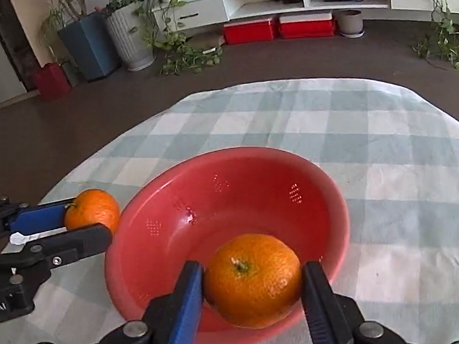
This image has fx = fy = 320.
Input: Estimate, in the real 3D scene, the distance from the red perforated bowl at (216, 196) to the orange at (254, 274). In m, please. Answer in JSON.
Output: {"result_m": 0.214}
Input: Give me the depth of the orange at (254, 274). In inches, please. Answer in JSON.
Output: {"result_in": 4.3}
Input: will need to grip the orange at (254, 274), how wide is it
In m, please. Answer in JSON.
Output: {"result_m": 0.036}
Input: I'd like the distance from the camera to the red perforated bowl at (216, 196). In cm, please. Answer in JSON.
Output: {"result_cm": 31.9}
